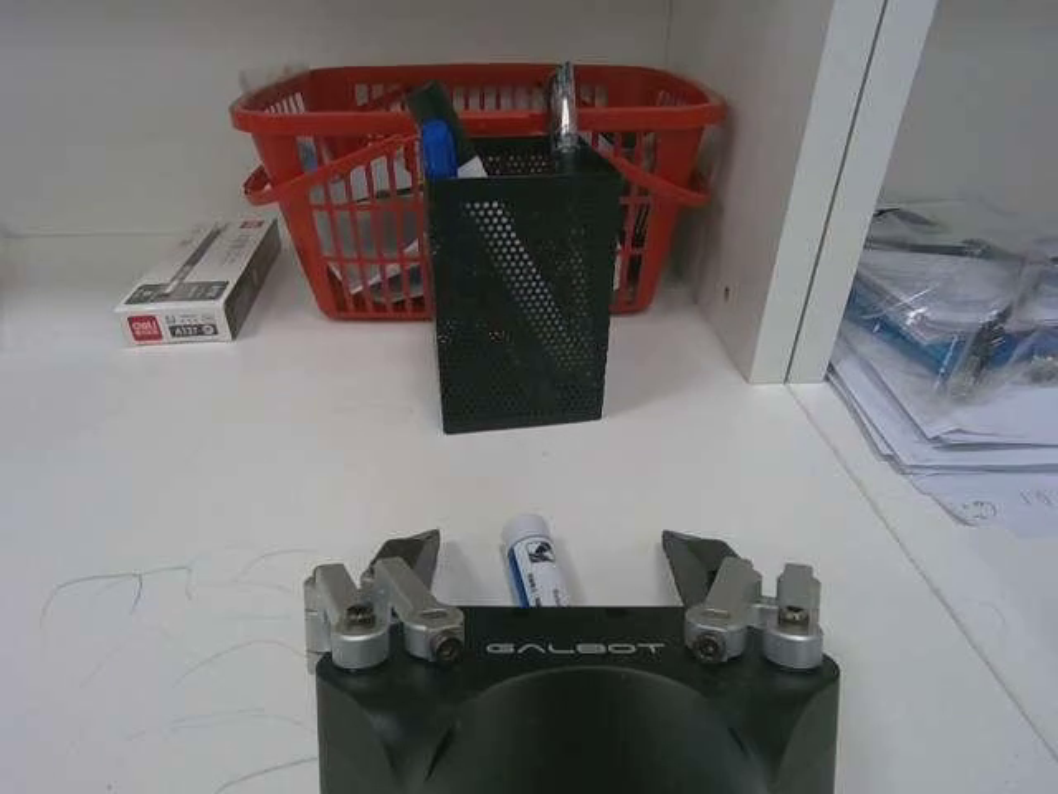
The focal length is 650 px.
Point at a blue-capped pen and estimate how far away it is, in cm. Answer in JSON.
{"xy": [438, 151], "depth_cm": 21.8}
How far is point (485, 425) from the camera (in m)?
0.282
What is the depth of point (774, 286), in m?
0.289
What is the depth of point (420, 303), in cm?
36.9
